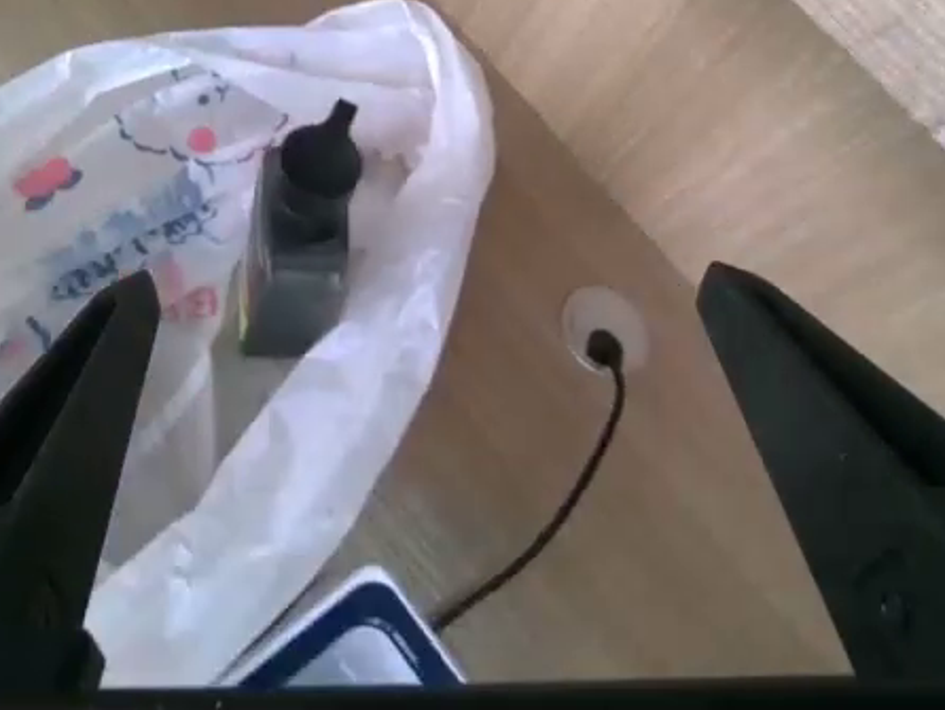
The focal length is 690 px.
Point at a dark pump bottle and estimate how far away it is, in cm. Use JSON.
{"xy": [314, 166], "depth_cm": 25.8}
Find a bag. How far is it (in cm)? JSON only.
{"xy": [79, 183], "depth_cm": 33.3}
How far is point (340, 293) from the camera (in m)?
0.289
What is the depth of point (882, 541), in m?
0.077
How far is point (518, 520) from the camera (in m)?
0.365
